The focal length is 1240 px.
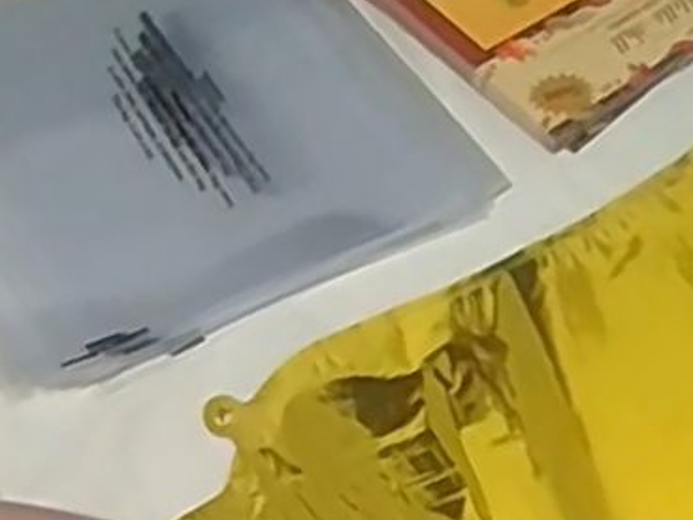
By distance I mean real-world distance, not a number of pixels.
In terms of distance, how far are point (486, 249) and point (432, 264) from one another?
0.025 m

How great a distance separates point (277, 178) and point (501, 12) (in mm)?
148

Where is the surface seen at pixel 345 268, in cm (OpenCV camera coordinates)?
(-0.1, 0.3, 50.4)

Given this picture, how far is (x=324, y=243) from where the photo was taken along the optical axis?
19.90 inches

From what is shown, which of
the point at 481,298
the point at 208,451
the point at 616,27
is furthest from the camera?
the point at 616,27

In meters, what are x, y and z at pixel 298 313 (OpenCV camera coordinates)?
(-0.019, 0.021, 0.487)

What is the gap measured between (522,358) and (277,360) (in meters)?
0.095

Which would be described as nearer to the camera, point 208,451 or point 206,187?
point 208,451

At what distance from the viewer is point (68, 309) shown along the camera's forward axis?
474mm

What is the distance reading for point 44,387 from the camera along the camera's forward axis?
0.457 metres

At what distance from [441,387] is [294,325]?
60 millimetres

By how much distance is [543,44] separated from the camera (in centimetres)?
58.3

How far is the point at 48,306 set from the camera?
47.5 centimetres

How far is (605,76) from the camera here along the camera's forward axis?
576 millimetres

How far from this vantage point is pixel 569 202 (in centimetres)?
54.0

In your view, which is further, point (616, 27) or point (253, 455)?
point (616, 27)

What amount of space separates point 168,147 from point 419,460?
17.2 cm

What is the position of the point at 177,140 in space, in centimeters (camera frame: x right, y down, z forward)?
(-7.3, -5.2, 53.4)

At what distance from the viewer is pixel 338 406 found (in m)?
0.469

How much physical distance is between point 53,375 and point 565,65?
0.896 ft

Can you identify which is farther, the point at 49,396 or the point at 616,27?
the point at 616,27

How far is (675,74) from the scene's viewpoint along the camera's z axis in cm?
58.6

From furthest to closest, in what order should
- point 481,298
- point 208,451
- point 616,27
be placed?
point 616,27 > point 481,298 > point 208,451
